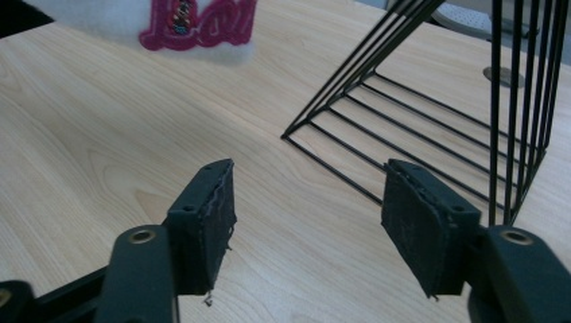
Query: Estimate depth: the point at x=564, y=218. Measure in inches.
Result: 9
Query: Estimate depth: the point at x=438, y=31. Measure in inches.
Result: 17
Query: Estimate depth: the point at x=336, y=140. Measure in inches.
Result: 11
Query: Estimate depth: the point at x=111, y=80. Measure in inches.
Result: 13
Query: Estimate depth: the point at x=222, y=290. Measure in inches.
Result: 7
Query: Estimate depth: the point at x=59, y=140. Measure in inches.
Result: 11
